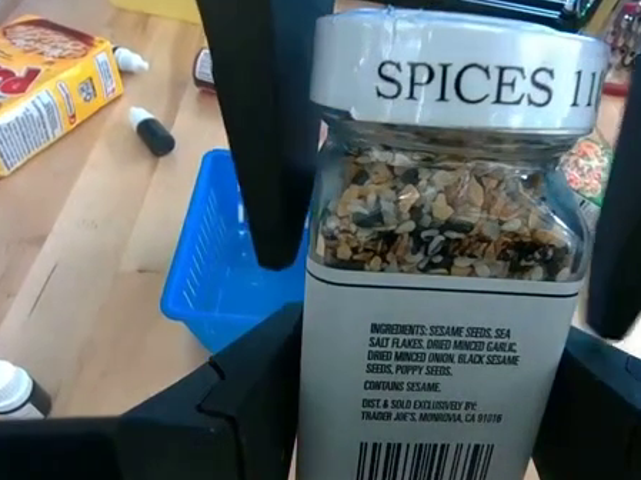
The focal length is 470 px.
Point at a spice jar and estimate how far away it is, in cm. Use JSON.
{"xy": [453, 96], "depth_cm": 6.1}
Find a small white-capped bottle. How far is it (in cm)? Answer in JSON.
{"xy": [9, 393], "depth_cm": 19.3}
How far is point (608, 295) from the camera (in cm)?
7.3
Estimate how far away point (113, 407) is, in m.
0.228
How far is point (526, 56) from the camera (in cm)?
5.9
